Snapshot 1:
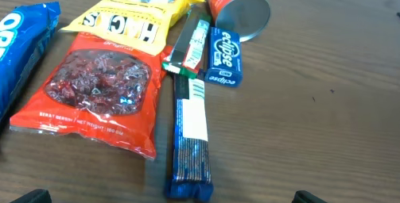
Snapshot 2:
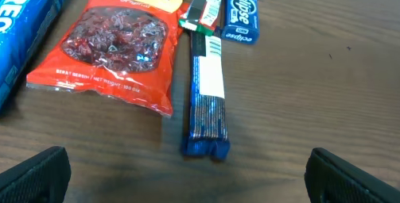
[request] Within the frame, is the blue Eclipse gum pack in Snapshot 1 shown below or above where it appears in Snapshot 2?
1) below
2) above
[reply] 1) below
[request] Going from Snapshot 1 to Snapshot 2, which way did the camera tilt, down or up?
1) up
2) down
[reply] 2) down
